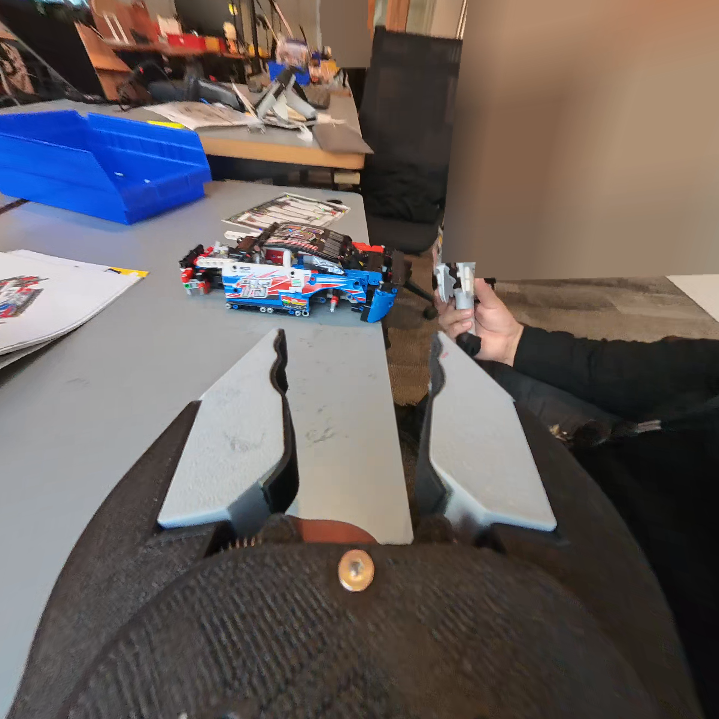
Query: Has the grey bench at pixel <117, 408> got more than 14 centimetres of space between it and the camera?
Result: yep
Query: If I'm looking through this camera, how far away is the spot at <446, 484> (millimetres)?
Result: 68 millimetres
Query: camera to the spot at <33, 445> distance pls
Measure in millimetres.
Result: 219 millimetres
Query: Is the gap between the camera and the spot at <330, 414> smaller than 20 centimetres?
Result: nope
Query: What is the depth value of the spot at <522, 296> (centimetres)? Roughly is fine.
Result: 179 centimetres
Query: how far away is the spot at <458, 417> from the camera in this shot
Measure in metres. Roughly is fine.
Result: 0.08 metres
